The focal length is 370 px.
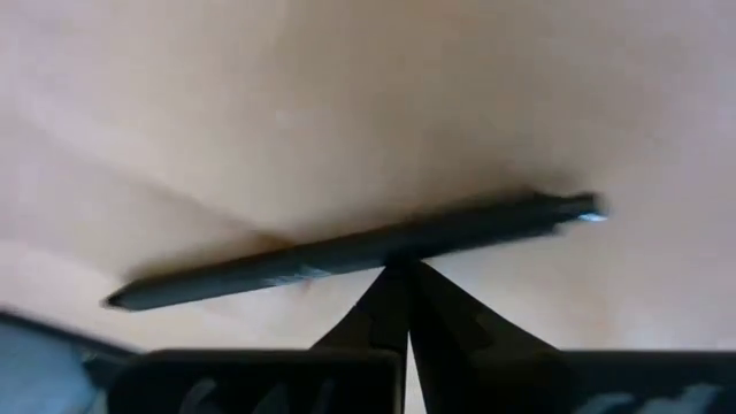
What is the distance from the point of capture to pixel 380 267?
103 millimetres

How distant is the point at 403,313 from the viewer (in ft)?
0.24

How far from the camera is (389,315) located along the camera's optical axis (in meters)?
0.07

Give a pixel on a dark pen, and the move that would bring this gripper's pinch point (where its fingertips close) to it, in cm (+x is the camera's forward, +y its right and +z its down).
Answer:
(357, 250), offset (-1.0, -1.4, -0.8)

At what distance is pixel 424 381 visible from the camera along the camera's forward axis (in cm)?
8.5

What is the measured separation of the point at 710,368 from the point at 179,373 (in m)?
0.05

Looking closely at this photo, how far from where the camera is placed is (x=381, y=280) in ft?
0.29

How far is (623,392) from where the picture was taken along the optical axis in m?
0.04

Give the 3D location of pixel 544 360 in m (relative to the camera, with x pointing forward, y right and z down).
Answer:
(0.037, 0.018, 0.015)

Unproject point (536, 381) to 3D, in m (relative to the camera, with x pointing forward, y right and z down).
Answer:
(0.039, 0.017, 0.018)

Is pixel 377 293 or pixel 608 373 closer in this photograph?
pixel 608 373

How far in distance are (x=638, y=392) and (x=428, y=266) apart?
2.51 inches

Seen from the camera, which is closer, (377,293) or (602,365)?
(602,365)

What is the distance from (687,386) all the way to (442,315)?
3.9cm

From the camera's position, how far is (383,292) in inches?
3.19

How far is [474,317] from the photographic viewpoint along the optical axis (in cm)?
6.9

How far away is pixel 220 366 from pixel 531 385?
3.2 cm
